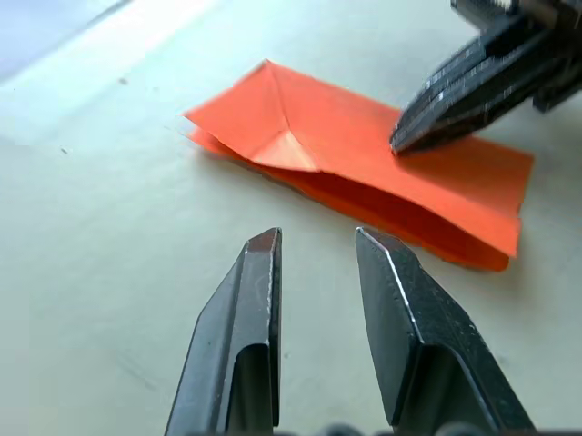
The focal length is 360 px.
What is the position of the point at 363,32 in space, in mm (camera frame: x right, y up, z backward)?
(43, 110, -212)

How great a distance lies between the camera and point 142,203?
0.149 meters

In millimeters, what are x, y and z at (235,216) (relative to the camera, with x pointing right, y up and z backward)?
(-22, 0, -145)

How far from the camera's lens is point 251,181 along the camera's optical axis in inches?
6.07

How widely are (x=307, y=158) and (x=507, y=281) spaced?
0.295 ft

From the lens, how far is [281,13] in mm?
225

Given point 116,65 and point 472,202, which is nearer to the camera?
point 472,202

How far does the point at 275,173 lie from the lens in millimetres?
155

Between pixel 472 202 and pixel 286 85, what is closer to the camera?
pixel 472 202

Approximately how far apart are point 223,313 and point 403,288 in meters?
0.034

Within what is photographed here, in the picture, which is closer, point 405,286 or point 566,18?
point 405,286

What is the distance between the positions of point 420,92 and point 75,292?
16.0 centimetres

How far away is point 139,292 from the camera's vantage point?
128 mm

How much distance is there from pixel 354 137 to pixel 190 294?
0.101 metres

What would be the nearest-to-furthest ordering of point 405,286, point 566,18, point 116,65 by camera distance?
point 405,286
point 566,18
point 116,65

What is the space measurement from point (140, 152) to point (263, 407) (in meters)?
0.135

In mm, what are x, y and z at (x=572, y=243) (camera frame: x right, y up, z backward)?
(105, -10, -132)

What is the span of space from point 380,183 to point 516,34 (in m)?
0.081

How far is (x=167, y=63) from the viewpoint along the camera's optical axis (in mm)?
200

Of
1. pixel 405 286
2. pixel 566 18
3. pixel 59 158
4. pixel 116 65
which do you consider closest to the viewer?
pixel 405 286

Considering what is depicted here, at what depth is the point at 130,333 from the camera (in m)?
0.120

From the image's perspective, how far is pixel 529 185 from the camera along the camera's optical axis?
151mm

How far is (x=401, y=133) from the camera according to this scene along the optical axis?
0.158 m
